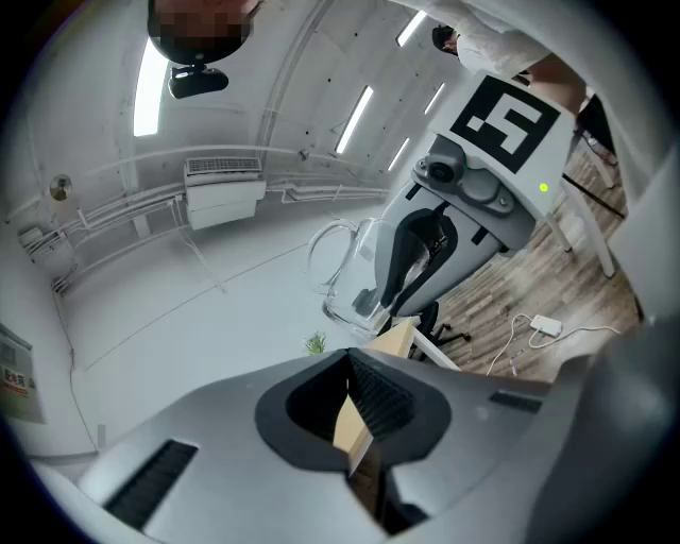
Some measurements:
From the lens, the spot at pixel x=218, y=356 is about 1.1 m away.
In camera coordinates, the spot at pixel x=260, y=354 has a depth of 1.2 m.
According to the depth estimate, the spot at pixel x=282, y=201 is 2.3 m from the camera.
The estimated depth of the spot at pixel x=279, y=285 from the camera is 1.8 m.
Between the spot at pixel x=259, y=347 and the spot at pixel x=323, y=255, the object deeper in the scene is the spot at pixel x=323, y=255.
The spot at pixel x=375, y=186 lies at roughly 5.0 m from the camera.
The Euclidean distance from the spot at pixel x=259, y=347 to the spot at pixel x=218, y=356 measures 0.4 m.
